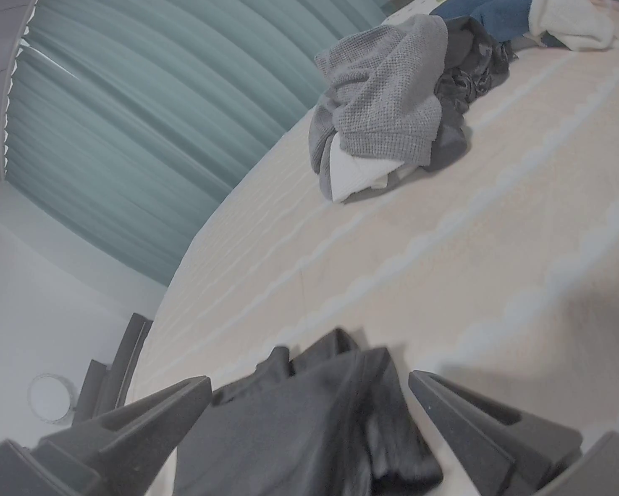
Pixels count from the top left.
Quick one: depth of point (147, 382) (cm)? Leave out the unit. 49.4
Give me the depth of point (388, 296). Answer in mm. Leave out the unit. 146
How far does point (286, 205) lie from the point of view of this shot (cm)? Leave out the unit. 39.1
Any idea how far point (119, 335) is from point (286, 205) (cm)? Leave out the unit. 267.2
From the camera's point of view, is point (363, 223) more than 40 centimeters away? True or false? false
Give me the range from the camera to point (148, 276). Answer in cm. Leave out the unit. 214.4
